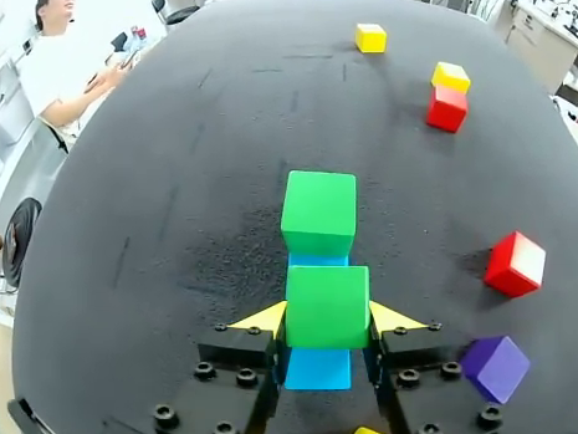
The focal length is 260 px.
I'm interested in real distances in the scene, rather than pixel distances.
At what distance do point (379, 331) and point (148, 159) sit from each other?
0.233 meters

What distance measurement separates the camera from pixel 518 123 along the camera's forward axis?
0.200 metres

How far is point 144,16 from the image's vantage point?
141.0 centimetres

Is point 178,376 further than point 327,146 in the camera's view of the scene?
No

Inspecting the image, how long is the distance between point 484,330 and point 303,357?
0.119m

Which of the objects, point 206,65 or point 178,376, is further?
point 206,65

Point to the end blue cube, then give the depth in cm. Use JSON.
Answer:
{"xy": [317, 369], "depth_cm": 10.4}

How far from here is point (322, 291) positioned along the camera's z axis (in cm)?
8.9

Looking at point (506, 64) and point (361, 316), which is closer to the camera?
point (361, 316)

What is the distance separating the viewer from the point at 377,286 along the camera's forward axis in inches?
5.83

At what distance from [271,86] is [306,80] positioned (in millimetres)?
37

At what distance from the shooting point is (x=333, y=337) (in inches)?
3.27

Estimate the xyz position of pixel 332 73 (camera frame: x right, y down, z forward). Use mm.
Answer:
(43, -154, 250)

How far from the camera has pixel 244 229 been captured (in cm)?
17.6

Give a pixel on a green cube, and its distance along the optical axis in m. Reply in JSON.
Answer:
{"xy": [327, 300], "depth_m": 0.088}

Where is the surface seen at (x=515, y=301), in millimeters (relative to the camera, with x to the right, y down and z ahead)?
(155, 63, 125)

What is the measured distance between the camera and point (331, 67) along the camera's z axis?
0.841ft

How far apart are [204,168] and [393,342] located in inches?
7.28

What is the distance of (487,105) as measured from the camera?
21.5 cm
